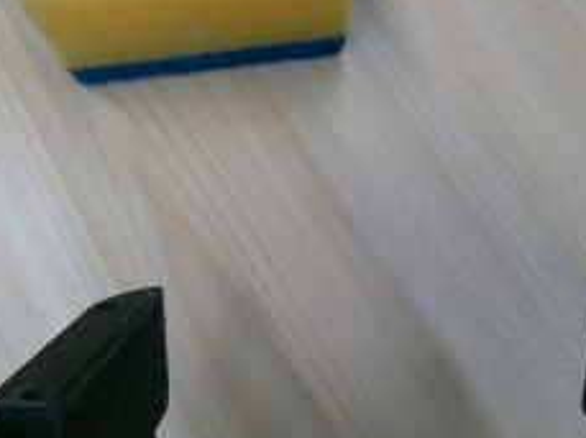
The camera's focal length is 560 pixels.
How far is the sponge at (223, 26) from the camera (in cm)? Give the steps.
Real span ≈ 6.9 cm
Endpoints: (39, 26), (346, 26)
Span in the image = 346 − 39 = 307 px
Depth = focal length × real span ÷ span in the image = 560 × 6.9 ÷ 307 = 12.6 cm
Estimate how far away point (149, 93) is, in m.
0.142
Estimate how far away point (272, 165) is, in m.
0.141
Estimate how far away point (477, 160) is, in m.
0.144
